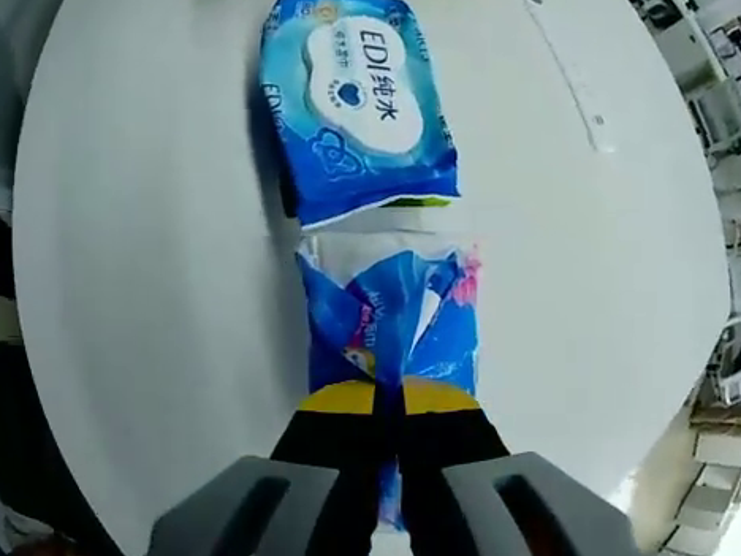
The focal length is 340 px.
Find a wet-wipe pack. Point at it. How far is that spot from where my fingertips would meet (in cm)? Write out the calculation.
Where the fingertips would meet: pixel (417, 366), depth ≈ 12.8 cm
Wet-wipe pack: pixel (390, 295), depth ≈ 11.6 cm
Forward = object depth − fingertip depth = 11.6 − 12.8 = -1.2 cm
Right of the fingertips ≈ -1.1 cm
Down from the fingertips ≈ -3.2 cm
Distance = √(forward² + right² + down²) = √((-1.2)² + (-1.1)² + (-3.2)²) = 3.6 cm
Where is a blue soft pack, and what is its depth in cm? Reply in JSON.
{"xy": [347, 76], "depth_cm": 18.6}
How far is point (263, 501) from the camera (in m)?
0.047
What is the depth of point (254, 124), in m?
0.204
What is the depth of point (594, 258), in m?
0.289
